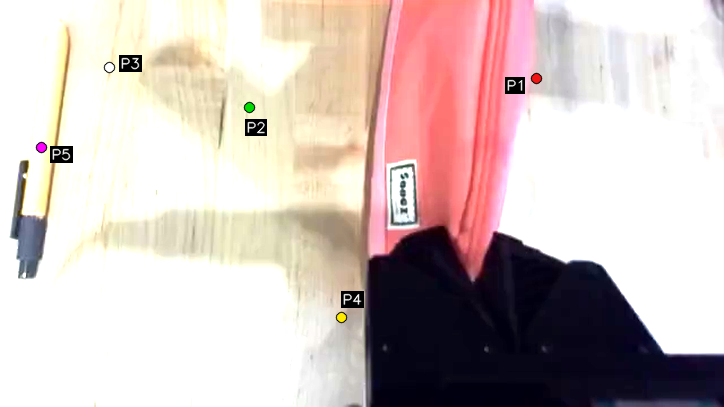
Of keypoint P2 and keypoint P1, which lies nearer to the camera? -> keypoint P2
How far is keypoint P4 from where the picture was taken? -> 25.1 centimeters
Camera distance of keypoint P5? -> 22.8 centimeters
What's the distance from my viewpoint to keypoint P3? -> 24.6 centimeters
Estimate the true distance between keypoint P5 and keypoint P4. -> 19.4 centimeters
